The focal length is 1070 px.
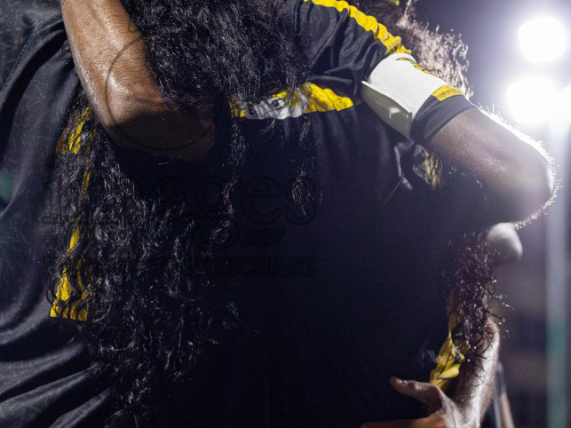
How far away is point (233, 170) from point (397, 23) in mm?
617

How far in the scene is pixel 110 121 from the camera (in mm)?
1384

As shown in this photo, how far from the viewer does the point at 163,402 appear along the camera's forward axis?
4.89 ft

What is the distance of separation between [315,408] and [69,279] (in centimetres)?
43

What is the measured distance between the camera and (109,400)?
4.85ft

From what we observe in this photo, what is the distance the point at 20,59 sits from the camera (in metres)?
1.54

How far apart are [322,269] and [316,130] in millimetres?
210

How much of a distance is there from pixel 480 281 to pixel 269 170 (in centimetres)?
42

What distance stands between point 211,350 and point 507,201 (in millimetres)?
465

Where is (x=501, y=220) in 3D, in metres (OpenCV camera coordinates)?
(0.31, 0.01, 1.61)

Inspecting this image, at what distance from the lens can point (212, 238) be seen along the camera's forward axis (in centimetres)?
154

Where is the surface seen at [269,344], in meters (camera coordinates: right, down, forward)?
(-0.03, 0.19, 1.62)

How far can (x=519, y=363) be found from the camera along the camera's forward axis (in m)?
50.1

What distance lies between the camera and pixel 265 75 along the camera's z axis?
1565 mm

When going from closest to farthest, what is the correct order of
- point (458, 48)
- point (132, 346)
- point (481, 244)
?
point (132, 346) → point (481, 244) → point (458, 48)

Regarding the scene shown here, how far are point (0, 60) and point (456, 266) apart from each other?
2.54ft

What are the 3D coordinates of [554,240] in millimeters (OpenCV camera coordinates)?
(2522, 235, 10473)

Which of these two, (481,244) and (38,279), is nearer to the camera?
(38,279)

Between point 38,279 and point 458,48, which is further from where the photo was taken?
point 458,48

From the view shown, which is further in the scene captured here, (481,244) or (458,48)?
(458,48)

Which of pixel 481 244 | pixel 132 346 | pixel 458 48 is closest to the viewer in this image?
pixel 132 346

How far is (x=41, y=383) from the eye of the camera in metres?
1.47

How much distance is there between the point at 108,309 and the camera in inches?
57.3
